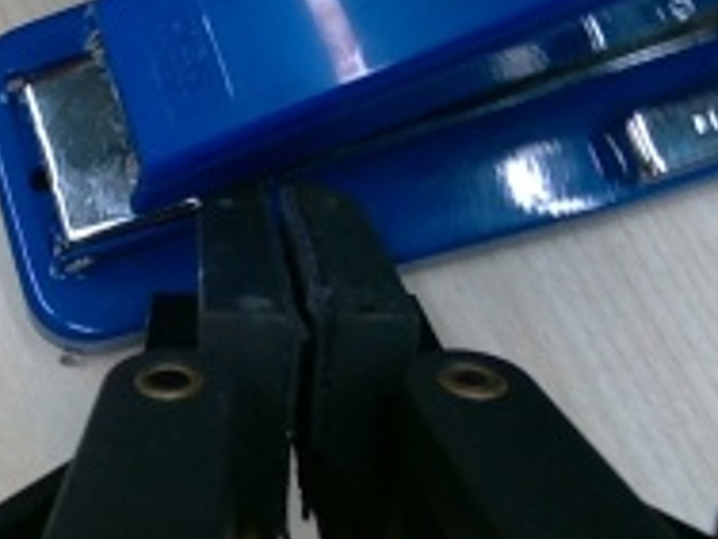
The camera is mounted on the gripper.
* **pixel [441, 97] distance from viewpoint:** 0.108 metres
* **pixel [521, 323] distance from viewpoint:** 0.129 metres
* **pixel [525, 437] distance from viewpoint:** 0.068 metres
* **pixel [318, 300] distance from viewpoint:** 0.077 metres
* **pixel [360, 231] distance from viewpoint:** 0.087 metres
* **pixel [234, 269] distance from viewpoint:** 0.080 metres
